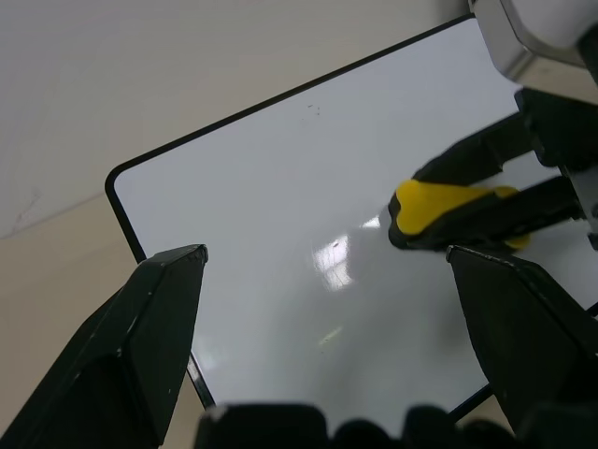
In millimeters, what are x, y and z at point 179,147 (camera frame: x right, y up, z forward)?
(-70, 48, 221)

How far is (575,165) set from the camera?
0.136 meters

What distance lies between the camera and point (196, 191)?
210mm

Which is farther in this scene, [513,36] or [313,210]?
[313,210]

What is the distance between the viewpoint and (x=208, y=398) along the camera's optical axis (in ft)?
0.556

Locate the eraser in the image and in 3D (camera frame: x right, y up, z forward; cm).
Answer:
(420,204), at (6.2, 1.1, 18.4)

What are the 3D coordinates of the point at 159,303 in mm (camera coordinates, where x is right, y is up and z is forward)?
(-26, -15, 71)

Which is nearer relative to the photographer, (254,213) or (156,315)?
(156,315)

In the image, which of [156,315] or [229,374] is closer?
[156,315]

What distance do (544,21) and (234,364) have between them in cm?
17.0

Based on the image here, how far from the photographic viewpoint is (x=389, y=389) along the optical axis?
0.172 metres

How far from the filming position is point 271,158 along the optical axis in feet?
0.723

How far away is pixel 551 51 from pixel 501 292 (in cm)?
6.3

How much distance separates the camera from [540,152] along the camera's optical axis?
0.473 ft

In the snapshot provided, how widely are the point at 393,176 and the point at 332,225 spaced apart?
0.162ft

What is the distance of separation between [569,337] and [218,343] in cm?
14.8

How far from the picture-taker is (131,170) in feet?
0.699

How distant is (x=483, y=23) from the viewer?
0.108 metres
